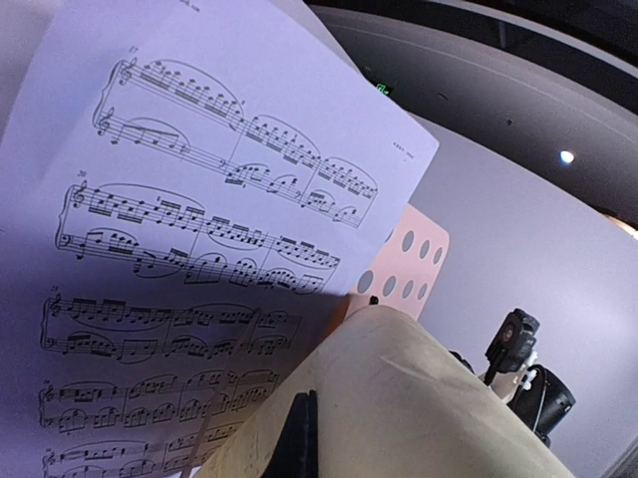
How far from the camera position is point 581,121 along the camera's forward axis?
1881 millimetres

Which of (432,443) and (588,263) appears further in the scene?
(588,263)

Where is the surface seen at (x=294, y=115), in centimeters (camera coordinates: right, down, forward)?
(-1.0, -5.4, 14.8)

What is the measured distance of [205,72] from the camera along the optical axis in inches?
4.52

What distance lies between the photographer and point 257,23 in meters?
0.12

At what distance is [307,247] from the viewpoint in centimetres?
18.7

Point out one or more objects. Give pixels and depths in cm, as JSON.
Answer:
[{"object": "lavender music sheet", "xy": [180, 199], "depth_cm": 13.0}]

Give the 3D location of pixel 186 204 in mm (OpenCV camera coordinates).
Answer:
(-53, -12, 133)

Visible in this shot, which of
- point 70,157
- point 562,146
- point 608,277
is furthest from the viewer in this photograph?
point 562,146

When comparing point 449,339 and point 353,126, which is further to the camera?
point 449,339

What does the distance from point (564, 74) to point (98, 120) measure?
8.463ft

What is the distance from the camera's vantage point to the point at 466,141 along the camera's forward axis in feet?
2.50

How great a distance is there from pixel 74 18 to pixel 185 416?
0.20 m

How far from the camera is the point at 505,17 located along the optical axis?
5.538 feet

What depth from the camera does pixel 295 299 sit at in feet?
0.66

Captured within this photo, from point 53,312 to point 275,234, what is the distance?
0.11 m

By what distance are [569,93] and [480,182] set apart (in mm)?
1871

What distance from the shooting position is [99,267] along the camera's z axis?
11.4cm
